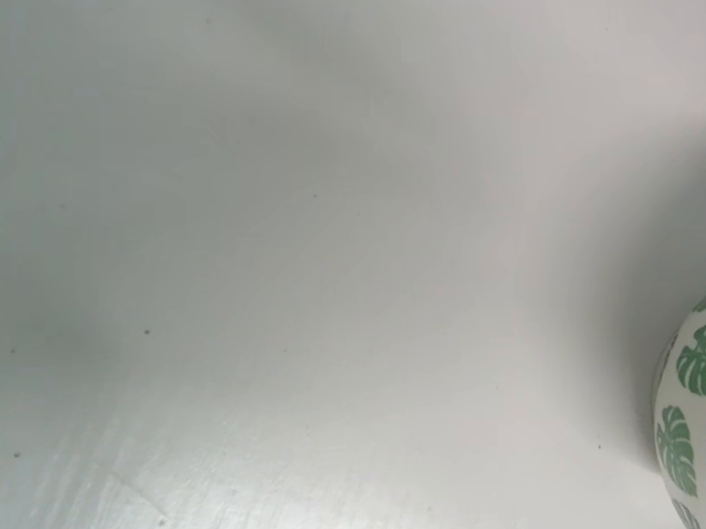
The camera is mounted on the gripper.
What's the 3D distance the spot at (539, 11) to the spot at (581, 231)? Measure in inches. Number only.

2.6

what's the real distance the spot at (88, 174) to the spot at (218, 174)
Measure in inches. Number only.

1.0

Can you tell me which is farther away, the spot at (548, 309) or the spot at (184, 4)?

spot at (548, 309)

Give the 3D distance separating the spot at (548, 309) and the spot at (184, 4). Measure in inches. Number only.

4.9

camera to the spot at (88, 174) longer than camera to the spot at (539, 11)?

nope

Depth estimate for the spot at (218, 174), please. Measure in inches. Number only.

5.8

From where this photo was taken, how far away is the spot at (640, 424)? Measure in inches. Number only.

7.5

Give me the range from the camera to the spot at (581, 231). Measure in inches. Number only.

6.9

